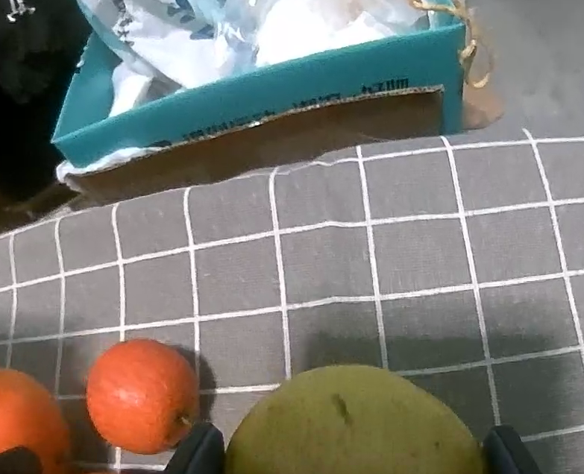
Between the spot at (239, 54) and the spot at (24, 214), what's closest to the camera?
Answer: spot at (239, 54)
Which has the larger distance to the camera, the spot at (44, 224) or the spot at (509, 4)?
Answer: spot at (509, 4)
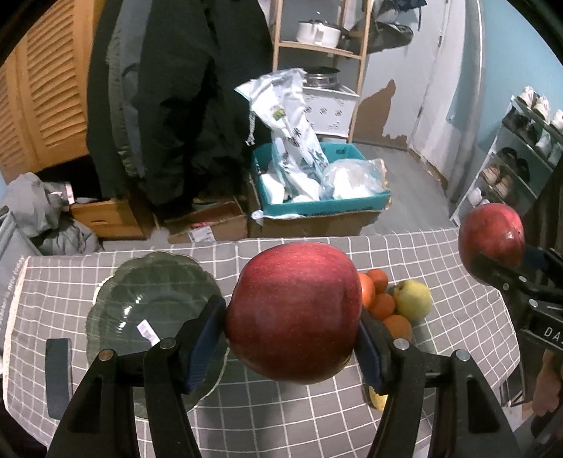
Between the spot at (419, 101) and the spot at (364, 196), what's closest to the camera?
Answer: spot at (364, 196)
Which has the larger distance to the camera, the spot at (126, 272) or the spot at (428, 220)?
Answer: spot at (428, 220)
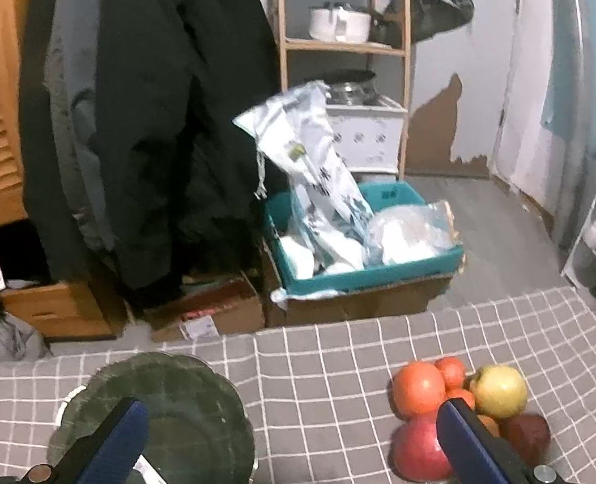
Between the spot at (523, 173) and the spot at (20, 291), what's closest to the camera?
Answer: spot at (20, 291)
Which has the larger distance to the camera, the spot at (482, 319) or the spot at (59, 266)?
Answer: spot at (59, 266)
